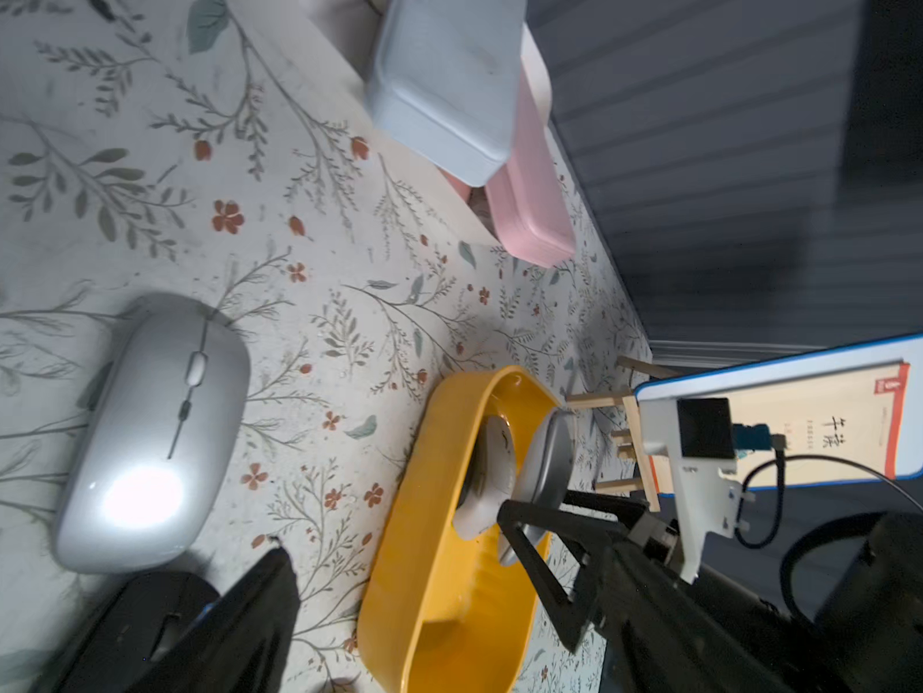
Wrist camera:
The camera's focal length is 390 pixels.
Q: Which side of centre, left or right, is the only one the flower sticker near (229, 220) is present in?
A: Left
Q: Which way should the gripper drift, right or left, to steer clear of the pale grey mouse near (148, 472)?
A: Right
